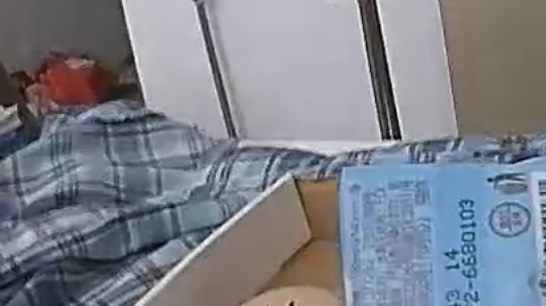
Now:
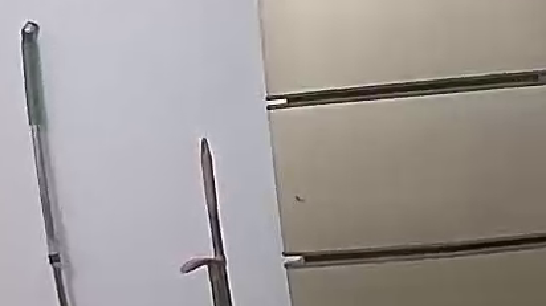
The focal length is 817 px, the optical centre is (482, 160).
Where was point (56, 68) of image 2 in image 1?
out of view
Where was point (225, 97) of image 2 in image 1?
out of view
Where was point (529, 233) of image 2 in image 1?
out of view
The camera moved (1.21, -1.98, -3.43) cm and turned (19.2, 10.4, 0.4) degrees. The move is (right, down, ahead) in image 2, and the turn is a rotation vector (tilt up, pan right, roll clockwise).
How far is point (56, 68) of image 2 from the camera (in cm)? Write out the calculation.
Same point in image 1: out of view, so can't triangulate
Estimated depth ~ 171.5 cm
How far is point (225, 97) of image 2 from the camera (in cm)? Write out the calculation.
Same point in image 1: out of view, so can't triangulate
Estimated depth ~ 172.5 cm
